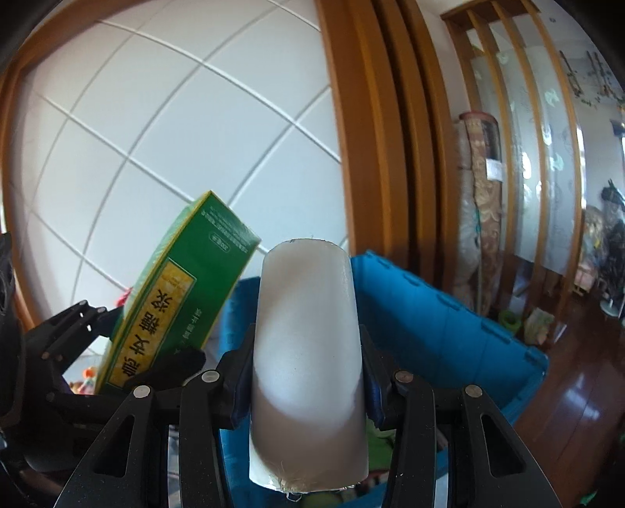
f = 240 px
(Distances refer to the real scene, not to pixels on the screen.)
the point at (494, 210) to the point at (358, 347) dist:
119.8 cm
the point at (315, 220) camera depth:
86.1 cm
the point at (299, 273) camera distance:
9.7 cm
viewer distance to the point at (494, 210):
86.2 cm
viewer distance to the point at (358, 347):
8.8 cm
camera proximity the point at (435, 343) vs the point at (336, 66):
The point at (435, 343)
the point at (106, 197) / the point at (299, 273) distance:
91.6 cm
